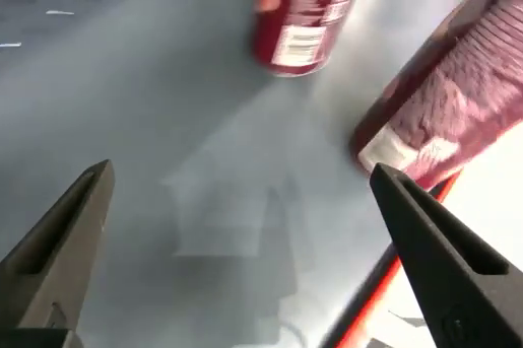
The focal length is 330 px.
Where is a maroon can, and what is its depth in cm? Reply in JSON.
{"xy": [298, 24], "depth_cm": 21.5}
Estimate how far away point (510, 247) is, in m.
0.210
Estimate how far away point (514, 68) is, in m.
0.116
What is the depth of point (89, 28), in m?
0.269
